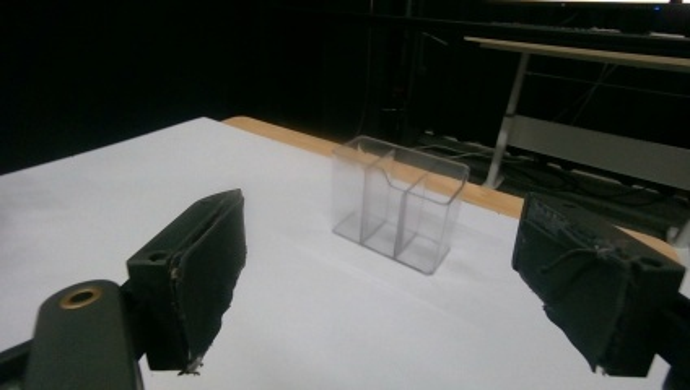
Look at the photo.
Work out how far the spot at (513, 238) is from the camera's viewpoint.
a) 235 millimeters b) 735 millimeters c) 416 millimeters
c) 416 millimeters
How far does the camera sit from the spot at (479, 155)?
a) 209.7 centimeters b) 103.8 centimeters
a) 209.7 centimeters
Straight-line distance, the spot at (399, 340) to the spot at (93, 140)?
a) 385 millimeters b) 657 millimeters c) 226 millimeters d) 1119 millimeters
d) 1119 millimeters
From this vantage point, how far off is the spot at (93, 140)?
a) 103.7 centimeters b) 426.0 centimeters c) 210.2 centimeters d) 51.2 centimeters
a) 103.7 centimeters
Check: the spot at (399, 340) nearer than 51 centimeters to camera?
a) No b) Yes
b) Yes
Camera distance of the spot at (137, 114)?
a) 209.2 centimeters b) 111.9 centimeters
b) 111.9 centimeters
